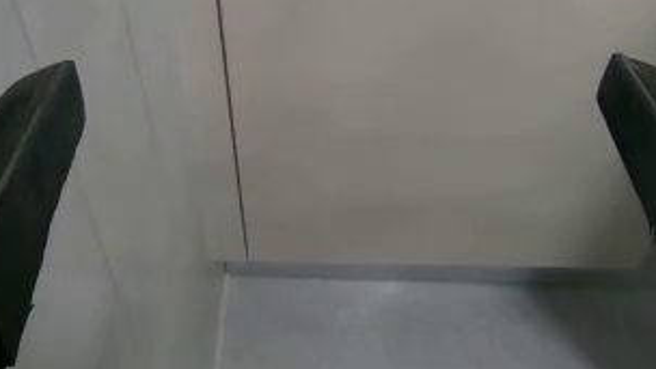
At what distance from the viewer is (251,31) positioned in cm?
55.0

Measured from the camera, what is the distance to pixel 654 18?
0.546 meters

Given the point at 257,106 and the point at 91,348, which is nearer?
the point at 91,348

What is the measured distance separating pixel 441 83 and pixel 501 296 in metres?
0.335

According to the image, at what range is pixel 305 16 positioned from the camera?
538 millimetres

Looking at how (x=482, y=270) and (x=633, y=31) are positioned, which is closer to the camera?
(x=633, y=31)

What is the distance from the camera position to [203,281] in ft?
2.274

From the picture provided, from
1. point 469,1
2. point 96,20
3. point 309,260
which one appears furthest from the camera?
point 309,260

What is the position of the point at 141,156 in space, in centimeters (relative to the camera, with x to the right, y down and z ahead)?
(-12.0, -1.8, 44.9)

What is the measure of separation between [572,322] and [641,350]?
0.246 ft

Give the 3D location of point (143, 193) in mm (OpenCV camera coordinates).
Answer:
(-121, 5, 460)

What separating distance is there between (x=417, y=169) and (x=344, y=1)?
206mm

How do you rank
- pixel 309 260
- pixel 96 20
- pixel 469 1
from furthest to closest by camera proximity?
1. pixel 309 260
2. pixel 469 1
3. pixel 96 20

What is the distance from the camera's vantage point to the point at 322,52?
0.565 m

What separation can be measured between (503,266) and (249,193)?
29.8cm

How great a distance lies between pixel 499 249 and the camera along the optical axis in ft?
2.538

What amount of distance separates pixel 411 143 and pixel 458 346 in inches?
10.26

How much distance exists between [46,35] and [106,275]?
15.8 centimetres

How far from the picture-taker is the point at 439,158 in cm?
66.5

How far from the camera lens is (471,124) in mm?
630

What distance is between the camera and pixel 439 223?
736 mm

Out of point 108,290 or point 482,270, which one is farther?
point 482,270

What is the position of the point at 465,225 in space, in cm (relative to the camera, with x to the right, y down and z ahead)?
(14.0, 4.0, 73.9)
